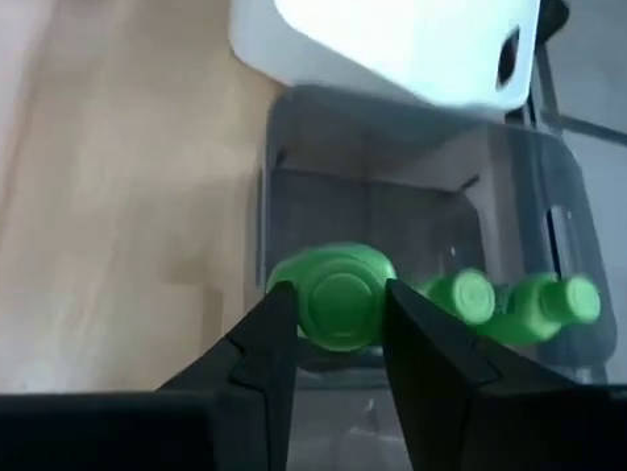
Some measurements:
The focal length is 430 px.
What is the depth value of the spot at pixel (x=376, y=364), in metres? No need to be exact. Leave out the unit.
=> 0.26
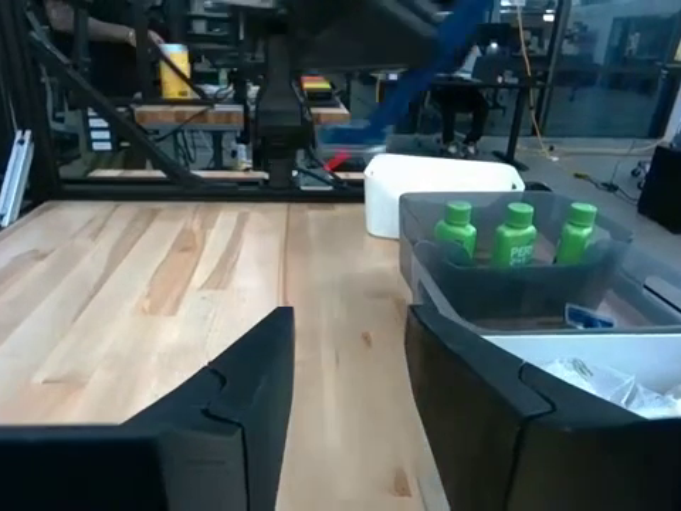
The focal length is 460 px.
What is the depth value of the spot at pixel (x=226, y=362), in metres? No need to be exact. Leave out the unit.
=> 0.07
